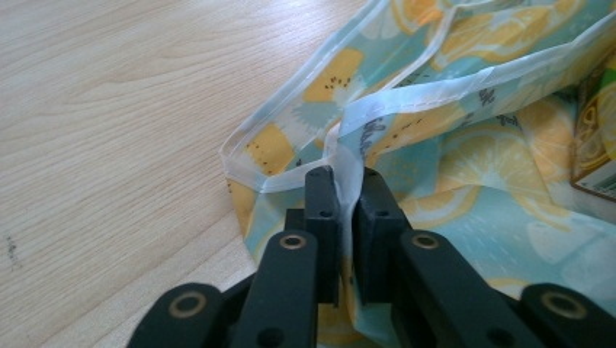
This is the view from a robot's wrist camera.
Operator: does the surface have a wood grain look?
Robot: yes, it does
Operator: Depth-wise, the box at (596,138) or the surface at (365,321): which comes first?
Robot: For the box at (596,138) versus the surface at (365,321), closer to the camera is the surface at (365,321).
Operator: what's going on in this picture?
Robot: a black gripper is pinching the white edge of a fruit-patterned bag on a light wooden surface.
Operator: Compute the norm of the vector from the surface at (346,89) to the box at (596,138).
Robot: A string stretched from the surface at (346,89) to the box at (596,138) would measure 4.2 in.
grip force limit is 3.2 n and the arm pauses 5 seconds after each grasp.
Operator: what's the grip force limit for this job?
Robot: the grip force limit is 3.2 n.
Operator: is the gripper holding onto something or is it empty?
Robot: holding onto something
